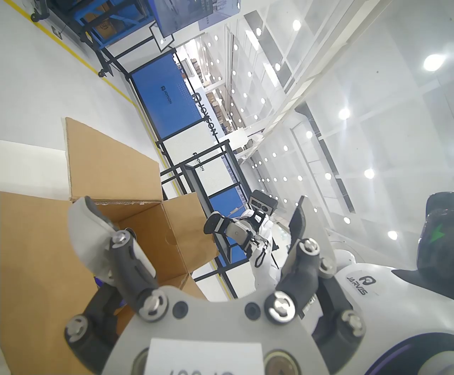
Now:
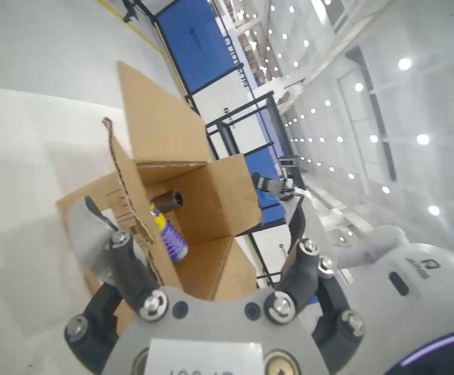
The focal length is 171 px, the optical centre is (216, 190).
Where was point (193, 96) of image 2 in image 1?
[164, 141]
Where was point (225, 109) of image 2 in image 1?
[194, 153]
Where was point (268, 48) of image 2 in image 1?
[232, 104]
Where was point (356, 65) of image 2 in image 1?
[305, 117]
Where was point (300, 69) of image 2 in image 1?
[259, 121]
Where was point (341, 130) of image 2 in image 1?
[300, 170]
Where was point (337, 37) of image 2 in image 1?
[287, 96]
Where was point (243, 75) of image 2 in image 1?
[212, 125]
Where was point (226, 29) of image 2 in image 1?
[193, 88]
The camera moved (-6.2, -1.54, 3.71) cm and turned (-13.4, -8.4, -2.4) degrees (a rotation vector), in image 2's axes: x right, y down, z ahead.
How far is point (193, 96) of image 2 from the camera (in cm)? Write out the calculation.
In image 1: (164, 141)
Lens distortion: small
Without the rotation = (164, 141) rotated by (13.4, 8.4, 2.4) degrees = (190, 94)
Disparity in x = 190 - 193 = -3 px, too small to triangulate
Estimated depth ≈ 304.5 cm
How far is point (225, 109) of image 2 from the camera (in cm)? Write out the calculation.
In image 1: (194, 153)
Lens distortion: small
Without the rotation = (194, 153) rotated by (13.4, 8.4, 2.4) degrees = (221, 108)
Disparity in x = 221 - 225 = -4 px, too small to triangulate
Estimated depth ≈ 297.4 cm
